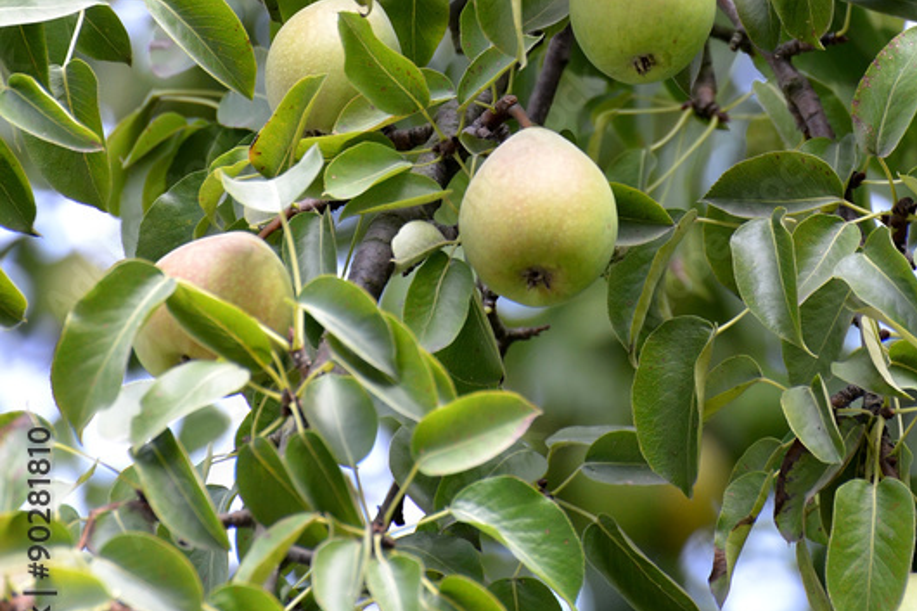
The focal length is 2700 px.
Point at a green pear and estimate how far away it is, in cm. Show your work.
Position in the image: (538, 218)
Edges: (535, 128), (540, 303)
Size in pixels = √((540 − 535)² + (303 − 128)²) = 175 px
Real size ≈ 7.2 cm
Distance from the camera = focal length × real size / size in pixels = 2700 × 7.2 / 175 = 111.1 cm
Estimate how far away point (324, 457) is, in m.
0.99
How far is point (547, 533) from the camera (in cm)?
101.3
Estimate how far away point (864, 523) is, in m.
1.08
